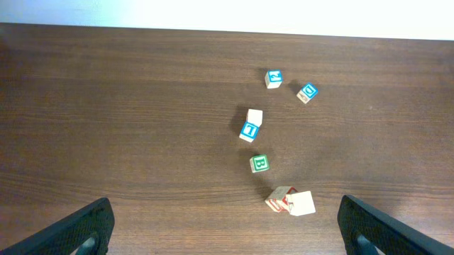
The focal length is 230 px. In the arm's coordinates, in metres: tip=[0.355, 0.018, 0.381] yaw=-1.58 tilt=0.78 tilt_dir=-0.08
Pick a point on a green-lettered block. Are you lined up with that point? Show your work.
Green-lettered block: pixel (259, 160)
Spot straight below the gripper: (214, 205)
Error right in the image ≈ 0.089 m
Error up in the image ≈ 0.089 m
Image right, in the arm's axes = (cos(yaw), sin(yaw)) = (cos(-1.58), sin(-1.58)) = (-0.009, -1.000)
Image up, in the arm's axes = (-sin(yaw), cos(yaw)) = (1.000, -0.009)
Move = error right × image right + error up × image up = 0.089 × (-0.009, -1.000) + 0.089 × (1.000, -0.009) = (0.088, -0.090) m
Goal = tip + move = (0.355, 0.018) + (0.088, -0.090) = (0.443, -0.072) m
Distance to move = √(0.088² + (-0.090)²) = 0.126 m
Lined up (within 0.02 m)? 0.126 ≥ 0.02, so no
